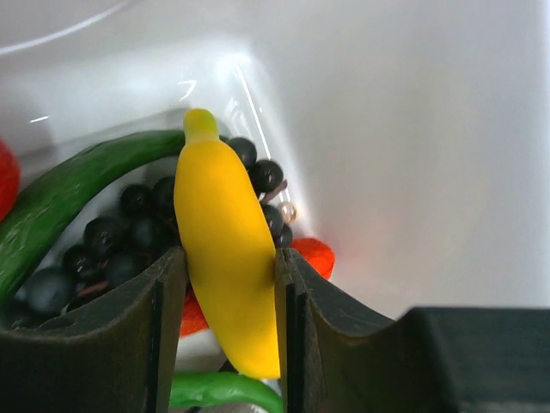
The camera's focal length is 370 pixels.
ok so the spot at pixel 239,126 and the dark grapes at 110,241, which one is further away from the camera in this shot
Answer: the spot at pixel 239,126
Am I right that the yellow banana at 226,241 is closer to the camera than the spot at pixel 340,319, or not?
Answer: no
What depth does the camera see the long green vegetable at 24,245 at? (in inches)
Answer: 5.6 in
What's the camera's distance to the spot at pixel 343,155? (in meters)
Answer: 0.196 m
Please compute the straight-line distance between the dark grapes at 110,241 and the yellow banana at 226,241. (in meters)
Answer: 0.059 m
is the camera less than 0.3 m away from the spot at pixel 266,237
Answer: yes
